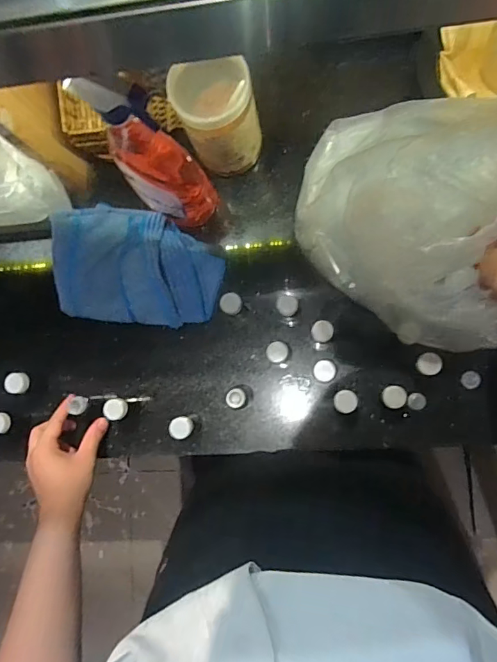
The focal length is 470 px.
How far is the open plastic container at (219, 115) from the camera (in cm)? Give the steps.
Edges: (203, 60), (226, 176)
Real size ≈ 14.4 cm
Size in the image = √((226 - 203)² + (176 - 60)²) = 118 px
Distance from the camera = focal length · real size / size in the image = 470 · 14.4 / 118 = 57.4 cm
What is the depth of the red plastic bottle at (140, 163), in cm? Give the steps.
Edges: (70, 77), (205, 225)
Real size ≈ 21.8 cm
Size in the image = √((205 - 70)² + (225 - 77)²) = 200 px
Distance from the camera = focal length · real size / size in the image = 470 · 21.8 / 200 = 51.2 cm
